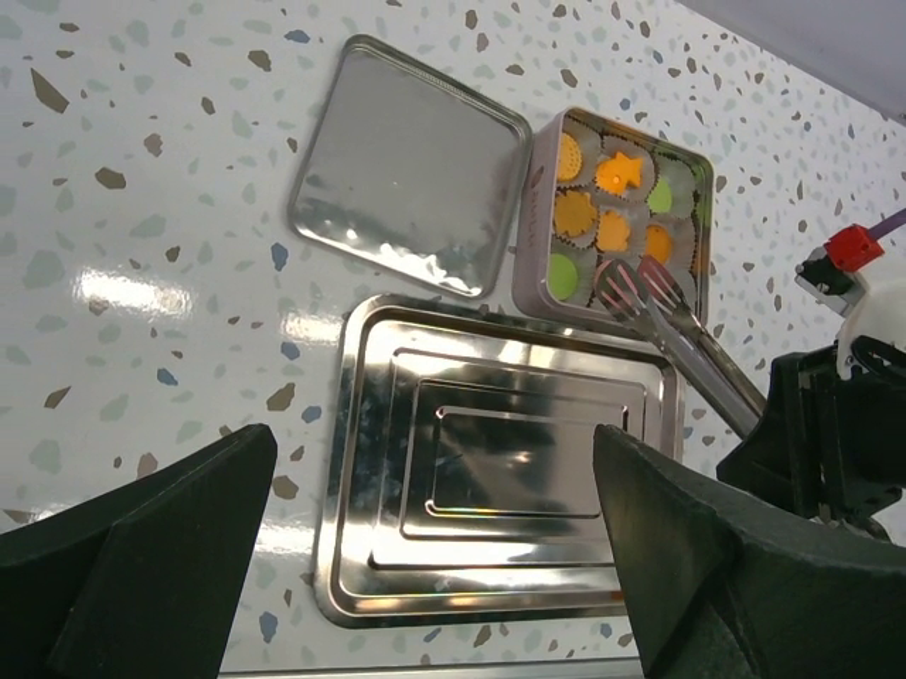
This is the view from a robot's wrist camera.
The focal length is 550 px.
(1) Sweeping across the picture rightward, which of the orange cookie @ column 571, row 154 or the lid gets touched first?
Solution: the lid
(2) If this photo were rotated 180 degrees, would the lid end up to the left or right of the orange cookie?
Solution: right
